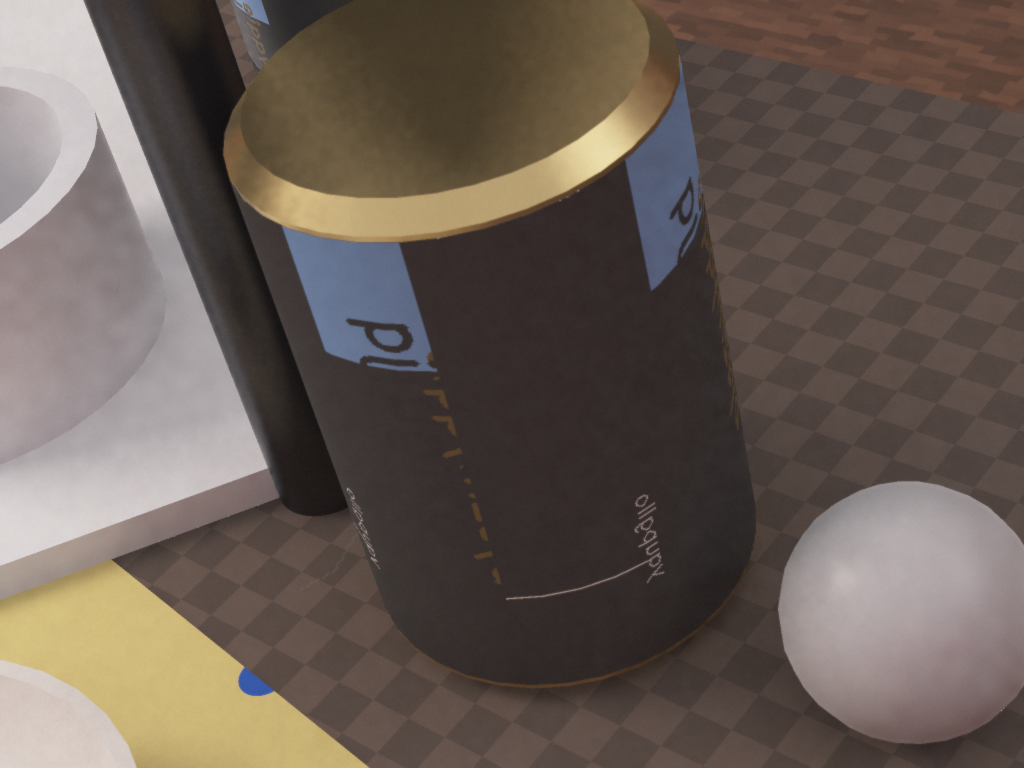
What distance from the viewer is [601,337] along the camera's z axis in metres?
0.292

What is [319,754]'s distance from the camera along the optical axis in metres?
0.343

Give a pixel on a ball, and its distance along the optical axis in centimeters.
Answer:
(907, 612), 29.2 centimeters

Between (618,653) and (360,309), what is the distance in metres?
0.086

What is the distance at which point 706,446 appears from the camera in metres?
0.323

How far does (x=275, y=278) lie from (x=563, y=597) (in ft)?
0.244

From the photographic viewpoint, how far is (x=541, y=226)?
276 mm

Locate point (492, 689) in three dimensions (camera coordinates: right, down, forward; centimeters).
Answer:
(-0.4, 5.6, 34.7)

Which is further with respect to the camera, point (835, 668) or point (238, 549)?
point (238, 549)

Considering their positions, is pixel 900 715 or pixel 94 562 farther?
pixel 94 562

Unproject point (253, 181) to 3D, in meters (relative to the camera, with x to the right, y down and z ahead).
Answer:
(-0.040, -0.031, 0.290)

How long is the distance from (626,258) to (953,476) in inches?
4.24

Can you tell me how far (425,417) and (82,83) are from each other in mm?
272

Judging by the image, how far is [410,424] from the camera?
0.301 metres

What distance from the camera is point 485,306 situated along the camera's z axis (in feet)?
0.926

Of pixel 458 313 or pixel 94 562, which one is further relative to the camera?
pixel 94 562

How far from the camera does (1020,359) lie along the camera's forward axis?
0.384m

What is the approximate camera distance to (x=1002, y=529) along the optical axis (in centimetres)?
30.3
